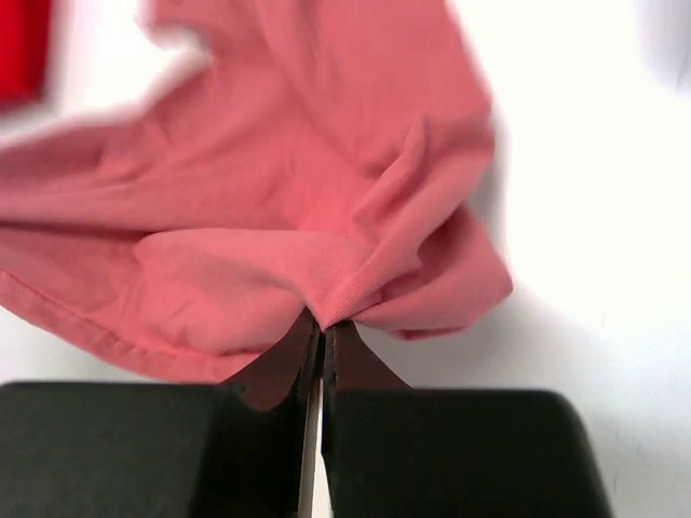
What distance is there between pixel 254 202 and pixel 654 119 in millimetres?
282

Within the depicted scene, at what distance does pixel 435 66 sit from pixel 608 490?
30.6cm

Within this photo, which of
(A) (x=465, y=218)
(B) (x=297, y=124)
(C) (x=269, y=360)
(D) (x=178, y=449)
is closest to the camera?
(D) (x=178, y=449)

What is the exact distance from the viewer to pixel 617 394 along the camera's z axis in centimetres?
26.4

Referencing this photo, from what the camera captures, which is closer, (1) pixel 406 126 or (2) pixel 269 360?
(2) pixel 269 360

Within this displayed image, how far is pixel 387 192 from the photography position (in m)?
0.268

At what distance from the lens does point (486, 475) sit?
0.030 metres

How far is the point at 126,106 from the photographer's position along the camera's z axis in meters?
0.496

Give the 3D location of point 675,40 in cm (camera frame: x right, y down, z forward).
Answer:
(21.5, -14.7, 27.3)

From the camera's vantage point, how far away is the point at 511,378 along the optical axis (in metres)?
0.290

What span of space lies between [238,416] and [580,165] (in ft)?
1.024

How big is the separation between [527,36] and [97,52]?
0.513 metres

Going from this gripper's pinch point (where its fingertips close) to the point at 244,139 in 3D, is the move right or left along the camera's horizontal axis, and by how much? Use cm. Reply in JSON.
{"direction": "left", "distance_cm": 7.8}

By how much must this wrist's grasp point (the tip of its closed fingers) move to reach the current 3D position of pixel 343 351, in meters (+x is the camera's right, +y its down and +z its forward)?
(0.006, 0.003, -0.052)

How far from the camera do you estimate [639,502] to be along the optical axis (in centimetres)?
25.3

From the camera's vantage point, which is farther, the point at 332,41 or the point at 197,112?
the point at 197,112

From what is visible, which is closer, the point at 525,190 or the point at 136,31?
the point at 525,190

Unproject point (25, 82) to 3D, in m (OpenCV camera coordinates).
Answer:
(-0.401, -0.229, 0.524)

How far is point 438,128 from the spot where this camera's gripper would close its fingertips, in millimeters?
180

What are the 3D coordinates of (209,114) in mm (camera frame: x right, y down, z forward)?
(-122, -135, 377)

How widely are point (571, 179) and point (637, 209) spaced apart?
4.4cm

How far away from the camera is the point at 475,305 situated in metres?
0.222

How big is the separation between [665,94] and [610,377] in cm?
18.7

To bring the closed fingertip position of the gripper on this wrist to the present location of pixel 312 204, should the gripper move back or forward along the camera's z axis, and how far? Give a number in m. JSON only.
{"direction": "forward", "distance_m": 0.175}

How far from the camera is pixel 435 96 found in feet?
0.986

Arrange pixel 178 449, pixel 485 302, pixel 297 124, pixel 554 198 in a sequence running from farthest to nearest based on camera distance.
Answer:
pixel 297 124, pixel 554 198, pixel 485 302, pixel 178 449

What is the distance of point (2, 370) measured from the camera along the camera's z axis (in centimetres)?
53.6
